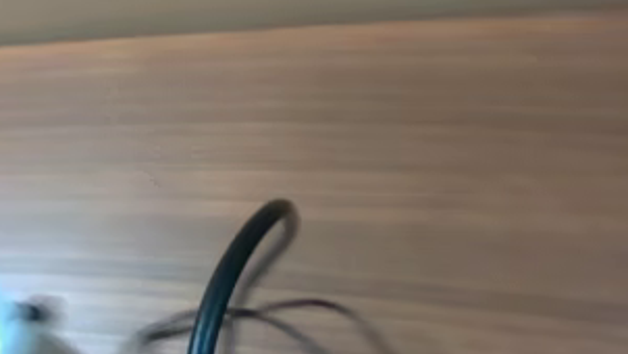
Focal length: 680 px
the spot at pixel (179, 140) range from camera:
533 mm
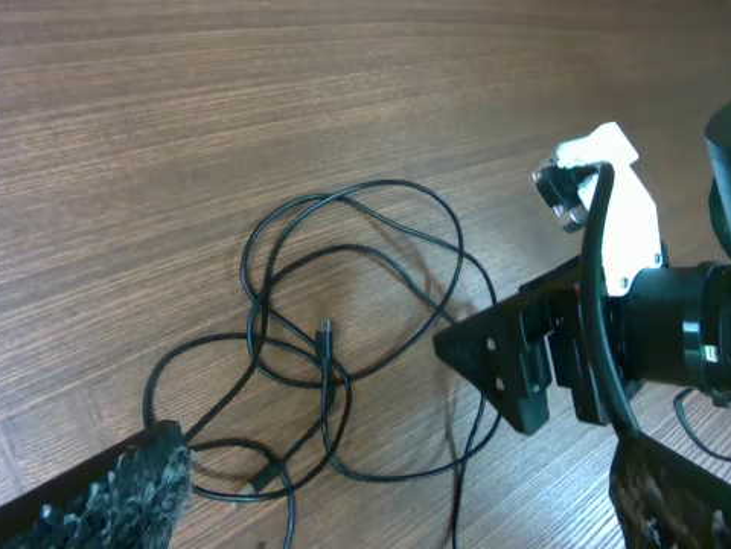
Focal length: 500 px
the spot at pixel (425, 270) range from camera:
356 mm
